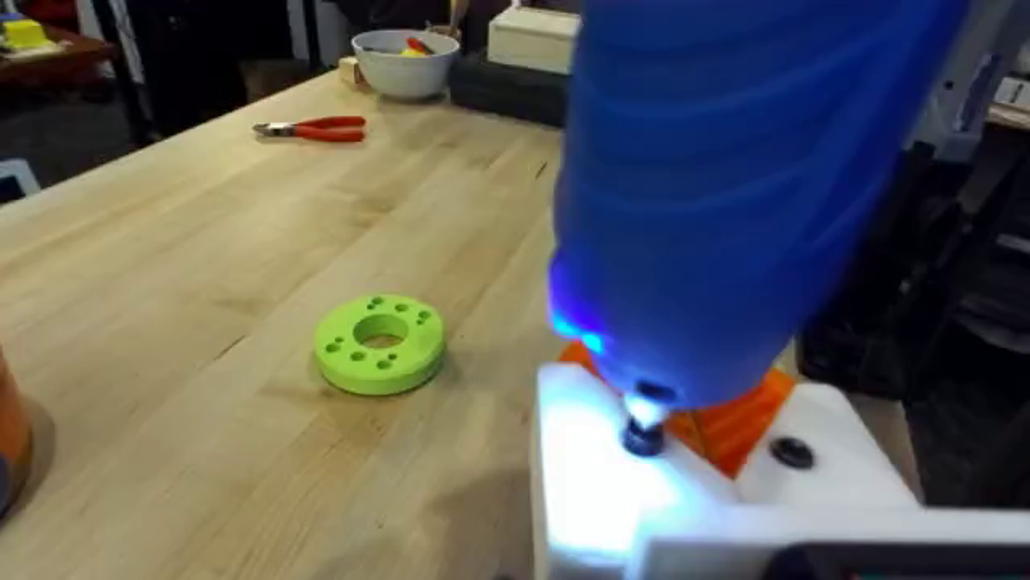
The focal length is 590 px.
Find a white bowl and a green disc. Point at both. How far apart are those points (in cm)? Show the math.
White bowl: pixel (406, 78), depth ≈ 80.9 cm
Green disc: pixel (380, 332), depth ≈ 42.0 cm
Gap in the image plane ≈ 33.0 cm
Depth gap = 80.9 - 42.0 = 38.9 cm
Distance = √(gap in the image plane² + depth gap²) = √(33.0² + 38.9²) = 51.0 cm
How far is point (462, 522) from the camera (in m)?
0.31
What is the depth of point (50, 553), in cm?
28.4
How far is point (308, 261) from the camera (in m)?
0.50
